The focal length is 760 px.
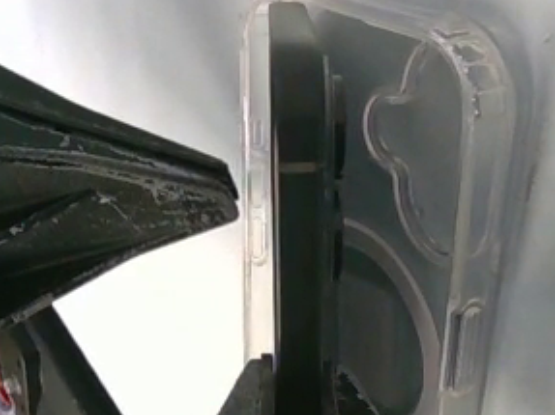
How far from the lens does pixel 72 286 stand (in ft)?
0.631

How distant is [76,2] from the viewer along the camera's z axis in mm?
275

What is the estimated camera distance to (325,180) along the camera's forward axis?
0.352ft

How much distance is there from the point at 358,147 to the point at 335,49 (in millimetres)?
21

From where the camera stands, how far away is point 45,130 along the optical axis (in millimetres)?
169

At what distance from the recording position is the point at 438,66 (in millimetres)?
141

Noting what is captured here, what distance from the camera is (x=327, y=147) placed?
10.7 centimetres

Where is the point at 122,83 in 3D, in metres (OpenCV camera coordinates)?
(-0.051, -0.041, 0.259)

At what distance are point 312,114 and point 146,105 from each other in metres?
0.151

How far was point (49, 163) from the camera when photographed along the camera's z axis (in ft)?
0.545

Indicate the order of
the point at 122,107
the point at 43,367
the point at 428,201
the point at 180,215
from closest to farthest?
1. the point at 428,201
2. the point at 180,215
3. the point at 122,107
4. the point at 43,367

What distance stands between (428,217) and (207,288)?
106 millimetres

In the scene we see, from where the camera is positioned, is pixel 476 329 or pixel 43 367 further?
pixel 43 367

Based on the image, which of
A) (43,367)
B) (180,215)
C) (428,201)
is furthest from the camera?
(43,367)

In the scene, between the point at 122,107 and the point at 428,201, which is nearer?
the point at 428,201

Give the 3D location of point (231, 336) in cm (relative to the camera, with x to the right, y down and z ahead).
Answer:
(-1.4, 4.0, 23.3)

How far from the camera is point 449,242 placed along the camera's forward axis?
0.148 metres

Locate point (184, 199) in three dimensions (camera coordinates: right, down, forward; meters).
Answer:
(-0.022, -0.002, 0.184)

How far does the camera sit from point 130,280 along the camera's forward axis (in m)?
0.294

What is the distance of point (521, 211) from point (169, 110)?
13.1cm

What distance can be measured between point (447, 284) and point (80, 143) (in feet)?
0.282
